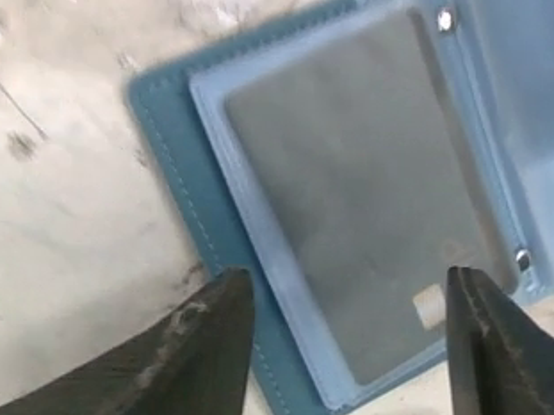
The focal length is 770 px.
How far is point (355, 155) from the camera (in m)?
0.194
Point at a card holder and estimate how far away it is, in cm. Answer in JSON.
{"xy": [407, 134], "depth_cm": 20.1}
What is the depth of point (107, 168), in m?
0.176
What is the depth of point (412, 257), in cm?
20.8
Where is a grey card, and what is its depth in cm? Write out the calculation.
Position in the image: (348, 132)
Edge pixels: (288, 242), (468, 156)
Span in the image = √((468 - 288)² + (242 - 156)²) = 199 px
Actual span ≈ 5.4 cm
Distance = focal length × actual span / span in the image = 770 × 5.4 / 199 = 20.9 cm
